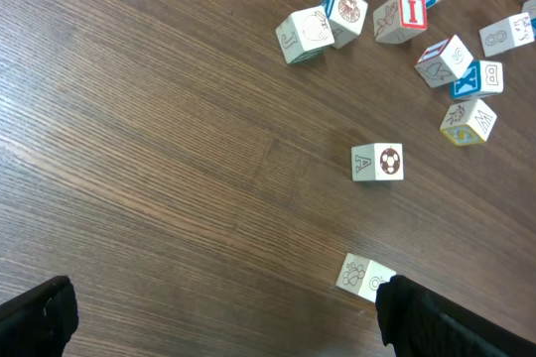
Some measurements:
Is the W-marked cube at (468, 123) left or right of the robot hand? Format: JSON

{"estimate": "right"}

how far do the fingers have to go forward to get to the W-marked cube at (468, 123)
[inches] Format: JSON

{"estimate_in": 8.6}

